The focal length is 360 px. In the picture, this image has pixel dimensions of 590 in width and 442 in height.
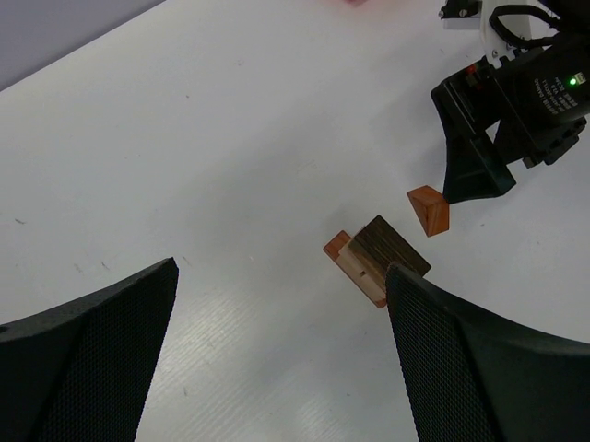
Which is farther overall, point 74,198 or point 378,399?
point 74,198

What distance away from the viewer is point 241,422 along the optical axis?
1.158 feet

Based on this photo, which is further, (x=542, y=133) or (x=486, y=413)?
(x=542, y=133)

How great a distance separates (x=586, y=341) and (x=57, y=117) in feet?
2.181

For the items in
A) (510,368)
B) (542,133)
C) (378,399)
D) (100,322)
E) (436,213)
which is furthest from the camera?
(436,213)

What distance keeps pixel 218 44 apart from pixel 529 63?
0.369 m

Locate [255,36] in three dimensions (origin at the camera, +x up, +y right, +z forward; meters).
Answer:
(0.253, -0.051, 0.484)

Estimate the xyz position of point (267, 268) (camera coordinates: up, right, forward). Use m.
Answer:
(-0.050, -0.028, 0.397)

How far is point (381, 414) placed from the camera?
0.362 m

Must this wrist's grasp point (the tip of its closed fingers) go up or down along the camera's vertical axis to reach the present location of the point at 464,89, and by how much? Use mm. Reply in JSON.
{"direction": "up", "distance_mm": 121}

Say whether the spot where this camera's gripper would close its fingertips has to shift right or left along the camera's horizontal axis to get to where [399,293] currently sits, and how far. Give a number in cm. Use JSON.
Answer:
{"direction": "right", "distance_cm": 4.3}

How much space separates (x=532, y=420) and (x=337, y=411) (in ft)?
1.115

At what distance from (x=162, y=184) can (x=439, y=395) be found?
1.273 feet

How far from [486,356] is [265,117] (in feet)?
1.376

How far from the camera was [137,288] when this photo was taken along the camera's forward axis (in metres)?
0.114

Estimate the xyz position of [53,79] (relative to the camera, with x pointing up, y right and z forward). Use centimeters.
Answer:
(18.1, -30.2, 44.9)

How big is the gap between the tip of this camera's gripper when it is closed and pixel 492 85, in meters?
0.230

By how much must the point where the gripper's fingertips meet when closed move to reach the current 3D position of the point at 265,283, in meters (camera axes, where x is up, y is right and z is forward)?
(-0.047, -0.025, 0.243)

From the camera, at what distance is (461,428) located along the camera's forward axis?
80 millimetres

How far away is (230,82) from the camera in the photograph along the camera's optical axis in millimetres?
462

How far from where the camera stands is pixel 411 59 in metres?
0.488

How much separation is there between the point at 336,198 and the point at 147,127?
0.804 ft

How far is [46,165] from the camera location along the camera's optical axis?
41.7 centimetres

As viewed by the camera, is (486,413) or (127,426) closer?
(486,413)

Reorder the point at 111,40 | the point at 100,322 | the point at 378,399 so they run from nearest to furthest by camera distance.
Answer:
the point at 100,322 < the point at 378,399 < the point at 111,40

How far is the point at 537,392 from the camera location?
54 mm

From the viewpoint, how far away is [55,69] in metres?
0.453
